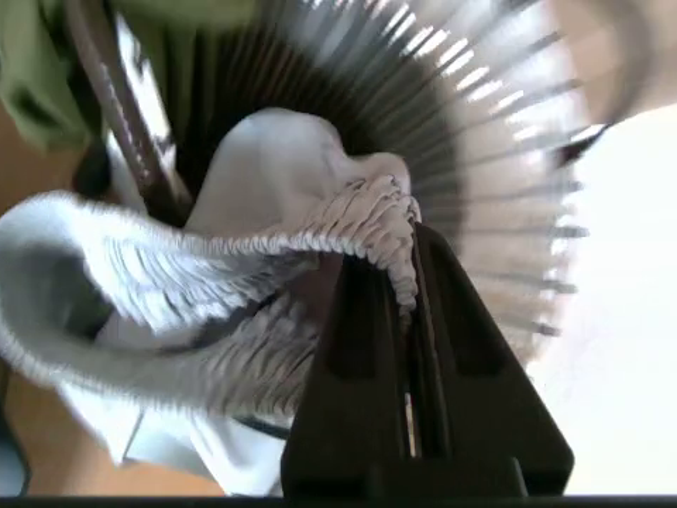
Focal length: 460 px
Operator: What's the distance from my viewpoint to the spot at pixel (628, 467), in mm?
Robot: Approximately 636 mm
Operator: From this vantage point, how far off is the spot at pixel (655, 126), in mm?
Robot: Approximately 769 mm
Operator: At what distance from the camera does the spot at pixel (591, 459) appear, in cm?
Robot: Approximately 68.5 cm
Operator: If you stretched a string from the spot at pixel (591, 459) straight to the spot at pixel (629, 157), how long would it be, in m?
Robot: Approximately 0.525 m
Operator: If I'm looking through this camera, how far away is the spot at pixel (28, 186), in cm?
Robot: Approximately 54.3 cm
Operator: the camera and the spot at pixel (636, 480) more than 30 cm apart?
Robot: Yes
